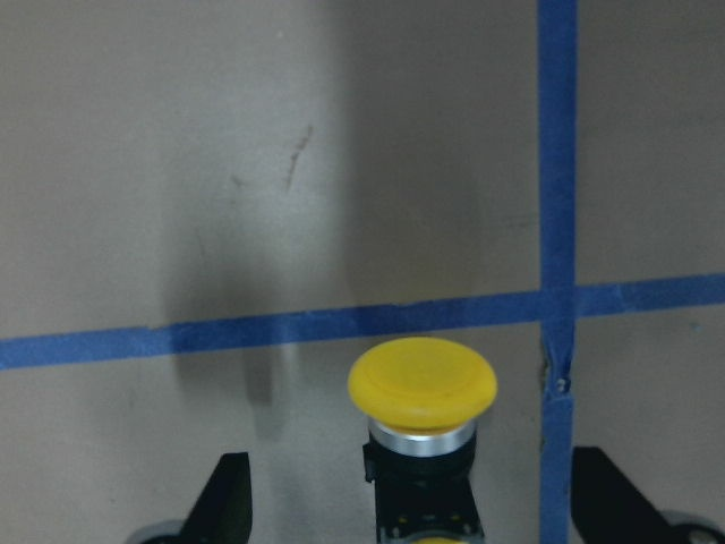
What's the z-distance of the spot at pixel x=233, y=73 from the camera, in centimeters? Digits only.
13.5
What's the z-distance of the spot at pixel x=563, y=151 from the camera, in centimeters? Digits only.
14.3
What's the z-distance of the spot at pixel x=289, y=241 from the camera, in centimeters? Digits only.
15.0
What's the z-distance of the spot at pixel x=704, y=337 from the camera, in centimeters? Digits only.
16.1
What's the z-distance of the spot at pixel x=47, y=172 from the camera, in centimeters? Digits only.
14.2
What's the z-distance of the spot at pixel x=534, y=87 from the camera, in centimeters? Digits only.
13.8
